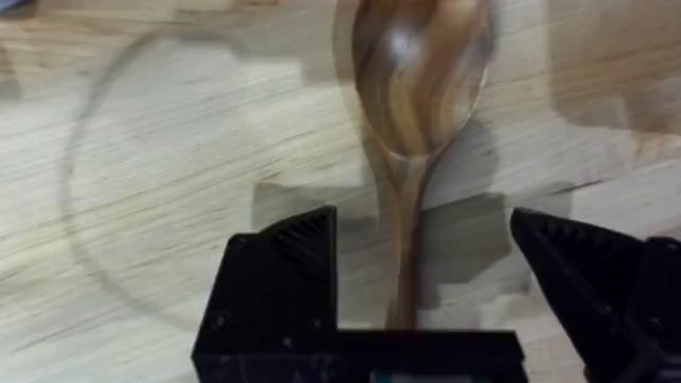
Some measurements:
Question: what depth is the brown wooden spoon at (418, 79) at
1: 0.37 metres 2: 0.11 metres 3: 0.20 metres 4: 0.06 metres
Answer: 3: 0.20 metres

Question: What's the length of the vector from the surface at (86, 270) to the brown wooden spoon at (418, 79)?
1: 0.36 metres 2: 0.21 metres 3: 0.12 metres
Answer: 2: 0.21 metres

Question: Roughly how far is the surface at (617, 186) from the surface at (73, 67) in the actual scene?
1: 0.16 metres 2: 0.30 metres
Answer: 2: 0.30 metres

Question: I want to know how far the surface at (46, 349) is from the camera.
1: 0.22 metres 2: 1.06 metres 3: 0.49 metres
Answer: 1: 0.22 metres

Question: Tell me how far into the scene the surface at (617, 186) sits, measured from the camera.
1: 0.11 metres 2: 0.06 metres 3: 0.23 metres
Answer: 3: 0.23 metres

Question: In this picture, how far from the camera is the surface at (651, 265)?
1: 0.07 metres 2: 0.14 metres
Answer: 2: 0.14 metres

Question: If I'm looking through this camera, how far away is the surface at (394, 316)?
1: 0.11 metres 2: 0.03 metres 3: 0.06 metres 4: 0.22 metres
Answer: 4: 0.22 metres

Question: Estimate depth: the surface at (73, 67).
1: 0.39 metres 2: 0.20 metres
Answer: 2: 0.20 metres

